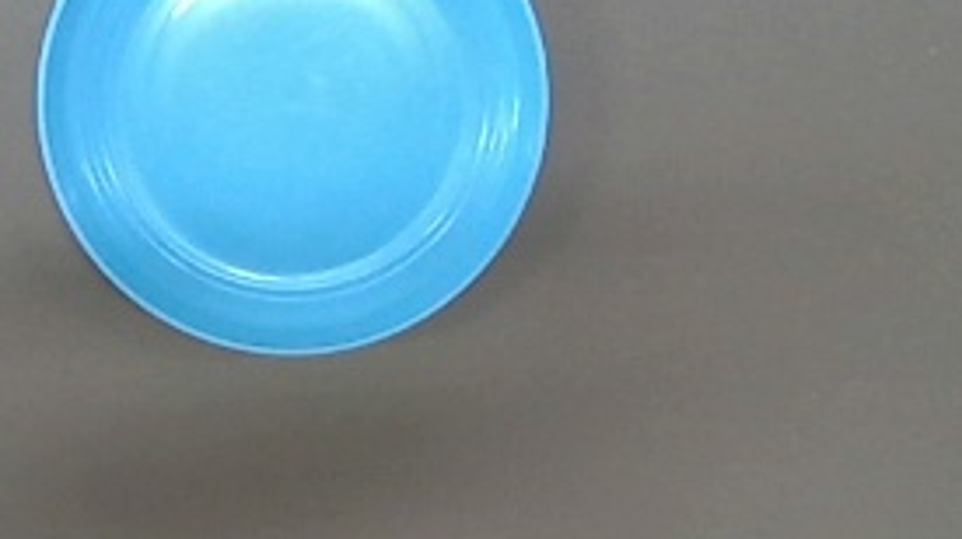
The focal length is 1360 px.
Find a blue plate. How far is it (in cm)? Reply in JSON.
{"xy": [292, 68], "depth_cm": 53.9}
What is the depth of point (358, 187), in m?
0.550
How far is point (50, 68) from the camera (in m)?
0.520
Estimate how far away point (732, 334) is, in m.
0.579
